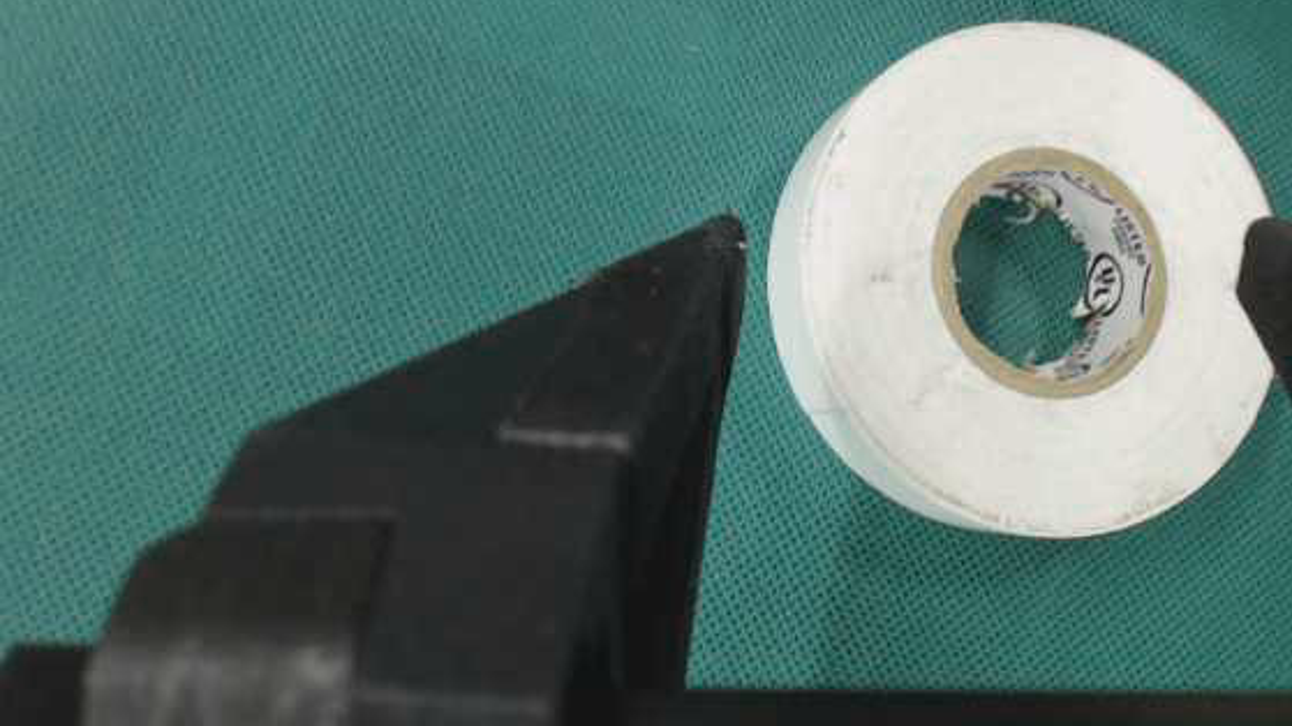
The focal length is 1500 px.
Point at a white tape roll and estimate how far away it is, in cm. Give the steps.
Position in the image: (1055, 119)
Edges: (1014, 24), (1022, 532)
Span in pixels = sqrt((1022 - 1014)^2 + (532 - 24)^2) = 508 px
Actual span ≈ 7.2 cm
Depth = focal length * actual span / span in pixels = 1500 * 7.2 / 508 = 21.3 cm
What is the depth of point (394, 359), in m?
0.209
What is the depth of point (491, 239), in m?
0.215
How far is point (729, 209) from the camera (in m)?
0.224
